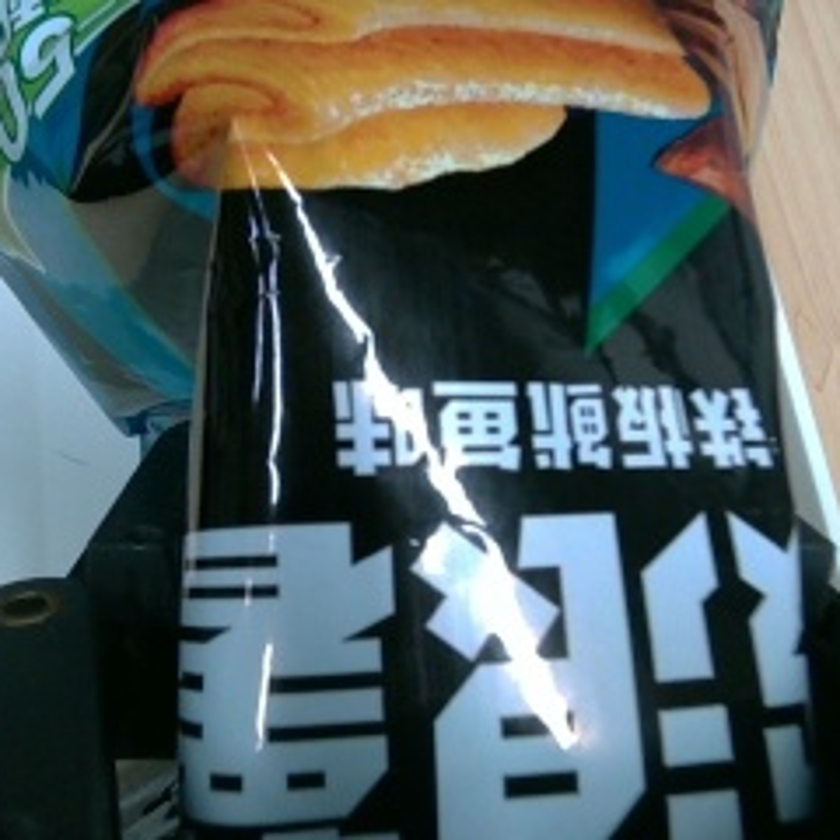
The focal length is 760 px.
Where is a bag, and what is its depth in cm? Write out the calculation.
Pixel: (474, 404)
Opposite edges: (197, 437), (777, 403)
Apparent span = √((777 - 197)² + (437 - 403)²) = 581 px
True span ≈ 5.1 cm
Distance from the camera = focal length × true span / apparent span = 760 × 5.1 / 581 = 6.7 cm
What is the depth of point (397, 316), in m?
0.063
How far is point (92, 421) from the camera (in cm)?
20.6
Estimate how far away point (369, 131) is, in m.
0.065
